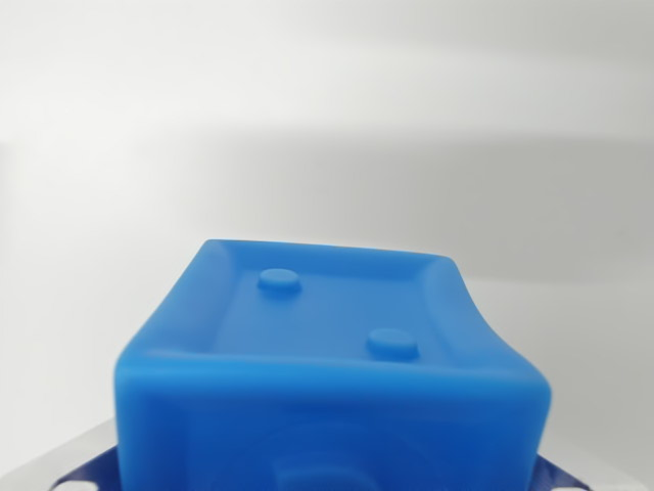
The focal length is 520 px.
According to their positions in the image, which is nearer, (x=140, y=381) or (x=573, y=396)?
(x=140, y=381)

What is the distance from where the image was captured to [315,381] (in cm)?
6.8

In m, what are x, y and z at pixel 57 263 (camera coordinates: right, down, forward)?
(-0.122, 0.007, 0.229)

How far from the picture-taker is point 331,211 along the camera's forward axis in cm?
22.3

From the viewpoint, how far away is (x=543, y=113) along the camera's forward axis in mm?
211

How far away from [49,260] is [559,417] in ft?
0.807

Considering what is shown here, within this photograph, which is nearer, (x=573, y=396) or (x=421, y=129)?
(x=421, y=129)

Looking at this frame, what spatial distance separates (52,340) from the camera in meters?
0.239

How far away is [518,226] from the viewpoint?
8.84 inches

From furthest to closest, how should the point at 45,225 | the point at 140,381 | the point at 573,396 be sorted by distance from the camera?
the point at 573,396
the point at 45,225
the point at 140,381

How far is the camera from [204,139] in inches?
8.45

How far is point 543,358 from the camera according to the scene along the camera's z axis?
0.242 m

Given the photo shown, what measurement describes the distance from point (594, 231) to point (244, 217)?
0.496 feet

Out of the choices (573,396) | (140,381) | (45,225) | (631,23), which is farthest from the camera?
(573,396)

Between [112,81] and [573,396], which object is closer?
[112,81]

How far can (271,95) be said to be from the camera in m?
0.210

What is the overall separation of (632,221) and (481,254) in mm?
64

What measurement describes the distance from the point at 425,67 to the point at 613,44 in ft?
0.242

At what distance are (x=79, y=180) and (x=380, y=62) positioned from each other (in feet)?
0.440

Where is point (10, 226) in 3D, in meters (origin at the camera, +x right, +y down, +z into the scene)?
(-0.140, -0.009, 0.225)

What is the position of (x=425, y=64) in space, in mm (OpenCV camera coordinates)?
(36, -72, 207)

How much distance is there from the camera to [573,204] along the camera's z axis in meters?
0.222

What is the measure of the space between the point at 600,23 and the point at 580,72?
19 mm
